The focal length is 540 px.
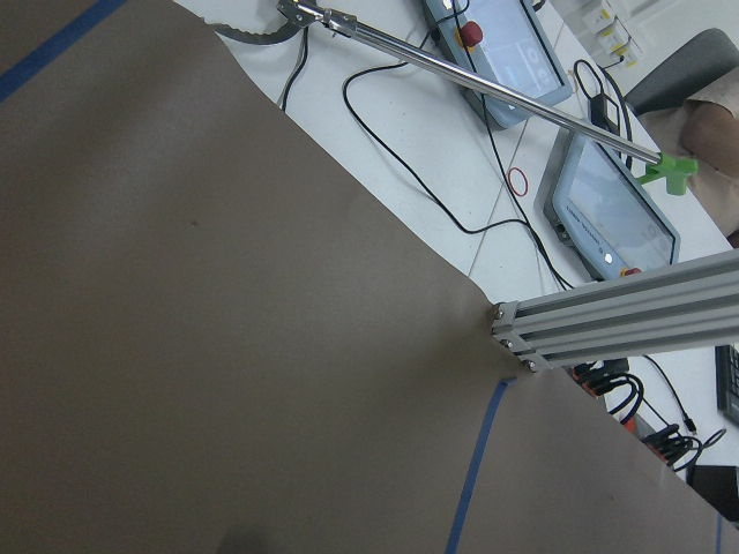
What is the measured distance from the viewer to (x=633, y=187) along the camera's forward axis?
0.872 meters

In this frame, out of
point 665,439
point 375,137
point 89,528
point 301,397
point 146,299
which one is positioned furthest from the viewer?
point 665,439

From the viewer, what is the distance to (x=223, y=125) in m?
0.359

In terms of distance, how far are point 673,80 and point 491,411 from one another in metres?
1.242

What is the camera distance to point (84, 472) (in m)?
0.266

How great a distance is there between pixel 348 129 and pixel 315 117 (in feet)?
0.130

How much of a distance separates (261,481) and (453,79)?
0.511 meters

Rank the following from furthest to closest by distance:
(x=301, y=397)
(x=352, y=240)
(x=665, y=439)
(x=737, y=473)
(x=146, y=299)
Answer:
1. (x=737, y=473)
2. (x=665, y=439)
3. (x=352, y=240)
4. (x=301, y=397)
5. (x=146, y=299)

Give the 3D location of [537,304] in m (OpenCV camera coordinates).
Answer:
(0.137, 0.020, 0.439)

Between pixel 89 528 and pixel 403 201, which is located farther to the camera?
pixel 403 201

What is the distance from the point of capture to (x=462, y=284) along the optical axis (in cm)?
45.9

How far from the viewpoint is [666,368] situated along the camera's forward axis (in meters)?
0.849

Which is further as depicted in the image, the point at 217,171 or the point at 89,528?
the point at 217,171

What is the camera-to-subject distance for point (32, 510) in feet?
0.818

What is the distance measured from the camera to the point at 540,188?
76.5 cm

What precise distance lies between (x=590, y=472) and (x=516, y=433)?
108 millimetres

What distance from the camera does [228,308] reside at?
0.330 meters

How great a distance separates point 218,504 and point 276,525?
0.038 meters

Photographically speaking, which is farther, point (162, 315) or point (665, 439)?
point (665, 439)

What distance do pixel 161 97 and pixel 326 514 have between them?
0.921ft

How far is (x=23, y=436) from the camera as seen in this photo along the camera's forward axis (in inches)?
10.01

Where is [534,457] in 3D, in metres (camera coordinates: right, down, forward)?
(0.141, 0.153, 0.463)

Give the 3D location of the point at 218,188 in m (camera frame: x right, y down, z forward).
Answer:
(-0.097, -0.059, 0.346)
